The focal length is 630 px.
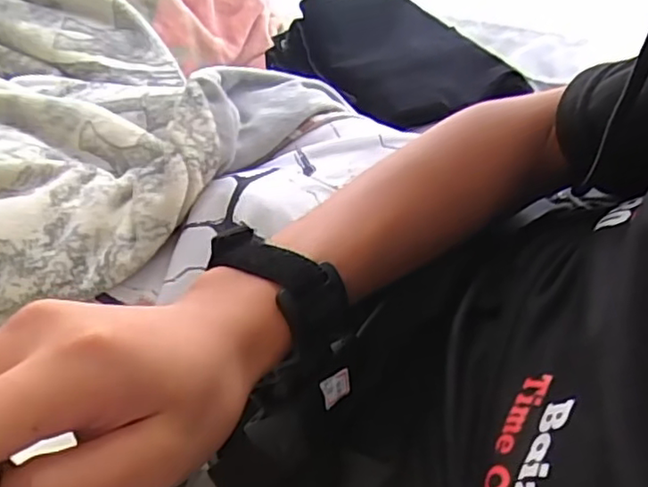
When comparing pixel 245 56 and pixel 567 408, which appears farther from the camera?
pixel 245 56

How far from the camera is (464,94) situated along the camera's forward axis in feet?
2.54

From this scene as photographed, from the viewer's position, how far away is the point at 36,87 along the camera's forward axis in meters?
0.67

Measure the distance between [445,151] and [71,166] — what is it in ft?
0.93

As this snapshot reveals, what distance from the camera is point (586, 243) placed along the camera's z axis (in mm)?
311

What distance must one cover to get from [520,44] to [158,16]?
521 millimetres

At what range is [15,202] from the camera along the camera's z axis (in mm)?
450

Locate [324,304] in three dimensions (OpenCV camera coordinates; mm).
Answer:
(0, 27, 278)

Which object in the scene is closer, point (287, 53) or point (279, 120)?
point (279, 120)

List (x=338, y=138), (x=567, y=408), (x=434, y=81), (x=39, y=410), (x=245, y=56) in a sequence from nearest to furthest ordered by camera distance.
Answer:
(x=39, y=410) < (x=567, y=408) < (x=338, y=138) < (x=434, y=81) < (x=245, y=56)

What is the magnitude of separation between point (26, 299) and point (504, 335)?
0.30 metres

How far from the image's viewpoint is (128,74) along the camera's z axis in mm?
744

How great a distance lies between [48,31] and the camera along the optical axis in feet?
2.53

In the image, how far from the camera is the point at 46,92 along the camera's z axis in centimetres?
65.4

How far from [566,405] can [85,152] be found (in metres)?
0.48

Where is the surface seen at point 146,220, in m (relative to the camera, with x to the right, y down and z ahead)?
(-0.118, -0.015, 0.425)

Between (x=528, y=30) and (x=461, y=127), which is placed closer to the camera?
(x=461, y=127)

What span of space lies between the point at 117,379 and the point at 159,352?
0.056 feet

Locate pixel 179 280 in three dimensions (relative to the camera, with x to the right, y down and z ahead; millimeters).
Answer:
(-94, 24, 415)

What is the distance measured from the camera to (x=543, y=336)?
0.29m

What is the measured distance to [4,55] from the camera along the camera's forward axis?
75.9 cm

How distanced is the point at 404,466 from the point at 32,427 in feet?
0.64

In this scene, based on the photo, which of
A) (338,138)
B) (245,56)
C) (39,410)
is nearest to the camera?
(39,410)
